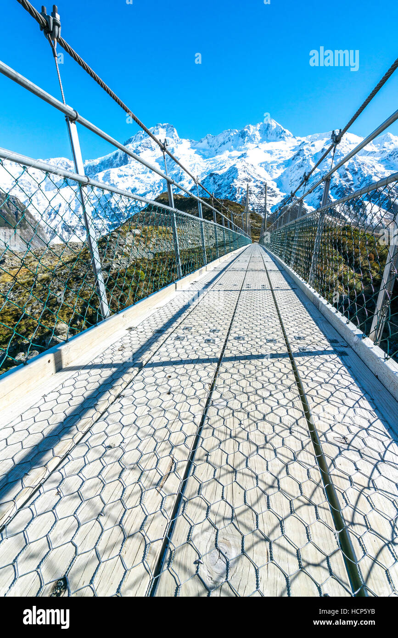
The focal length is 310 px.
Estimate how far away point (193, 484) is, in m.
0.984
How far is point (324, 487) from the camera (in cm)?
95.1
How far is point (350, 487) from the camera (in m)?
0.949
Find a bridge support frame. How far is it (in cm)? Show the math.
Location: (88, 219)
Edge pixels: (67, 116), (105, 317)
Span in the image = √((105 - 67)² + (317 - 116)²) = 205 px
Actual span ≈ 115.0 cm
Distance from the camera = focal length · actual span / span in the image = 310 · 115.0 / 205 = 173.9 cm
